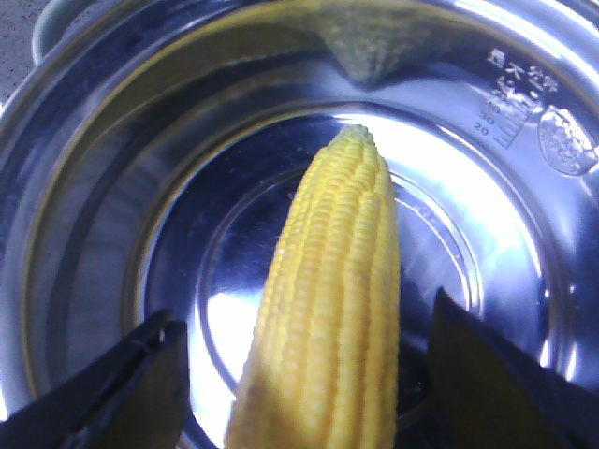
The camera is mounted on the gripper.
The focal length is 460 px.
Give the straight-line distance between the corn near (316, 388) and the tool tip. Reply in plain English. The separation between the fingertips and the corn near (316, 388) measures 0.5in.
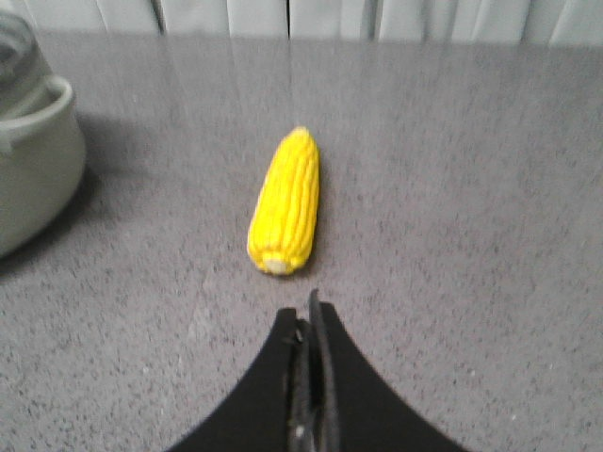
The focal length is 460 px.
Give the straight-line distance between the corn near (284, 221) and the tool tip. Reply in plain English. The separation between the fingertips and the corn near (284, 221) measures 9.6in.
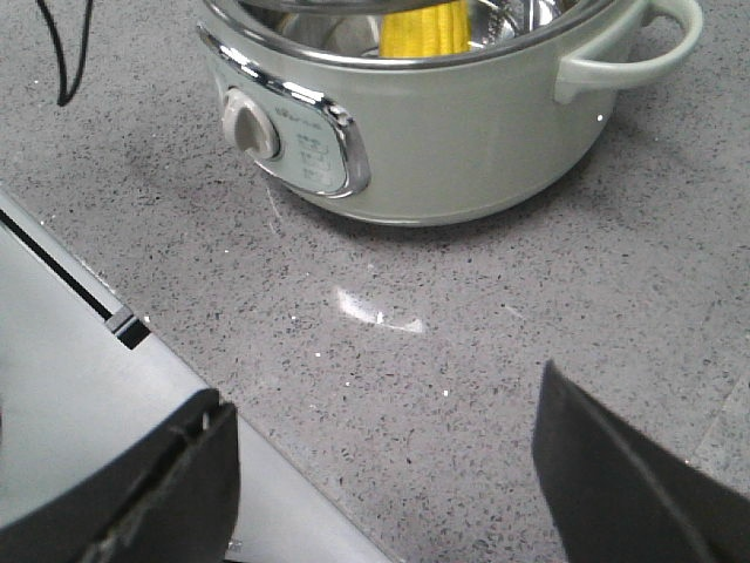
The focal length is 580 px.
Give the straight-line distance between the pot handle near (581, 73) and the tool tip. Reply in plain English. The separation between the fingertips and the pot handle near (581, 73) measures 7.8in.
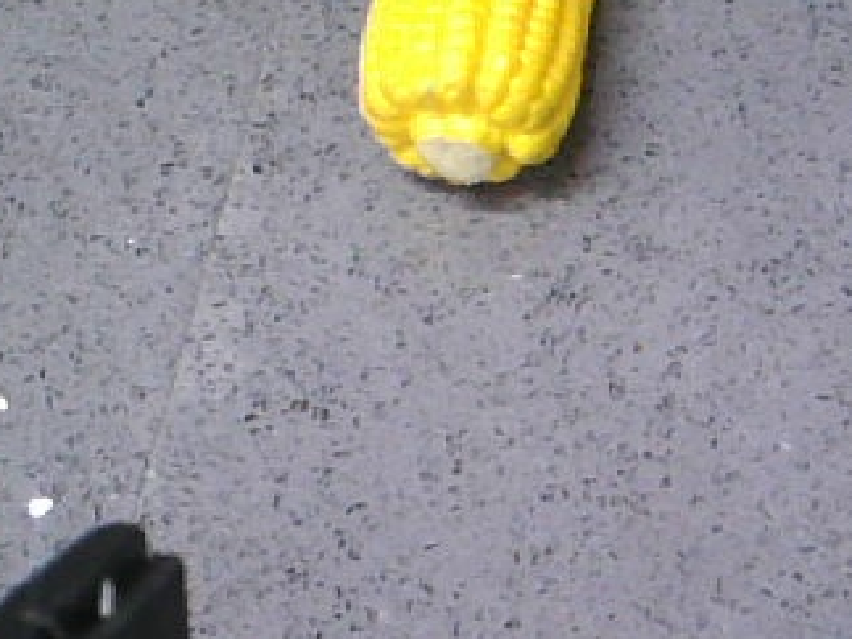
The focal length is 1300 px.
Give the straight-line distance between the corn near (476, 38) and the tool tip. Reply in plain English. The separation between the fingertips and the corn near (476, 38) measures 7.4in.
